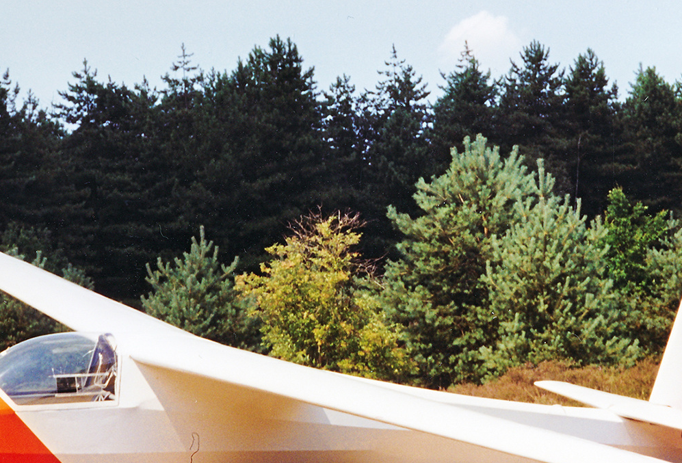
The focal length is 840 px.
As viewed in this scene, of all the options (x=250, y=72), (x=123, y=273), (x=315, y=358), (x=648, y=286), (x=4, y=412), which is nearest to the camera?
(x=4, y=412)

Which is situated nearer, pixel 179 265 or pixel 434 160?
pixel 179 265

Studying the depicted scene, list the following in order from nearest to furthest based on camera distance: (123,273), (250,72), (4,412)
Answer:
(4,412), (123,273), (250,72)

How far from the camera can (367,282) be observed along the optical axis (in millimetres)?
32619

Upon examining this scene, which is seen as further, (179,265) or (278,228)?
(278,228)

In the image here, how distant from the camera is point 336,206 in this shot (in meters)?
44.1

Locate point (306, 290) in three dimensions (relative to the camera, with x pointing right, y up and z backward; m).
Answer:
(-1.15, -1.94, -27.51)

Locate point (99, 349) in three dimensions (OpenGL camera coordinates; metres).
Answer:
(-2.34, -1.14, -7.98)

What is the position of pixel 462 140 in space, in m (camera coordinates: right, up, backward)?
(7.10, 5.30, -49.71)

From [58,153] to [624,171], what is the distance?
102ft

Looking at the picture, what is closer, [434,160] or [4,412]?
[4,412]

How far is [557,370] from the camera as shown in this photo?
2193 centimetres

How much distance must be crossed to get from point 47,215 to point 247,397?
35.8 metres

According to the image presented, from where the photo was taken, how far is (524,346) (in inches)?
976

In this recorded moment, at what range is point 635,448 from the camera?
8.61 metres

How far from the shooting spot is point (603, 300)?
26141 millimetres

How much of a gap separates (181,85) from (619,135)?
28586mm

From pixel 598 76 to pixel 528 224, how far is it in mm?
27165

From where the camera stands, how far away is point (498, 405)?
8592 millimetres

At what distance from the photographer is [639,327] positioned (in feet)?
101

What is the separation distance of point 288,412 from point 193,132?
4308 centimetres

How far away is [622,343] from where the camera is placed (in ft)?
80.8

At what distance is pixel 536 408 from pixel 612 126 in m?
44.2
